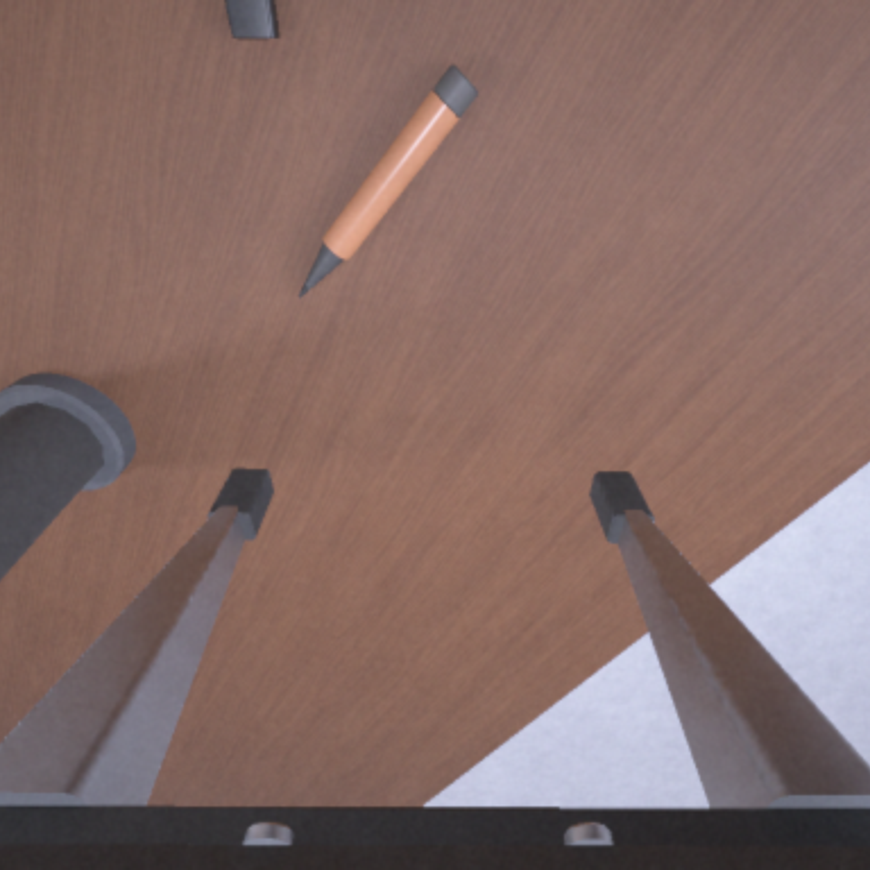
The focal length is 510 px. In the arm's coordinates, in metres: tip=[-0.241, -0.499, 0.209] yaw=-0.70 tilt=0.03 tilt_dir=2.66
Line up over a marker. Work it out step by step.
Marker: pixel (393, 171)
Spot straight below the gripper: (444, 255)
Error right in the picture: about -0.027 m
Error up in the picture: about 0.046 m
Picture right, in the arm's axes = (cos(yaw), sin(yaw)) = (cos(-0.70), sin(-0.70)) = (0.765, -0.644)
Picture up, in the arm's axes = (-sin(yaw), cos(yaw)) = (0.644, 0.765)
Move = error right * picture right + error up * picture up = -0.027 * (0.765, -0.644) + 0.046 * (0.644, 0.765) = (0.009, 0.053) m
Target = tip + move = (-0.241, -0.499) + (0.009, 0.053) = (-0.232, -0.446) m
Distance to move = sqrt(0.009^2 + 0.053^2) = 0.054 m
Lined up before moving (within 0.02 m)? 0.054 >= 0.02, so no
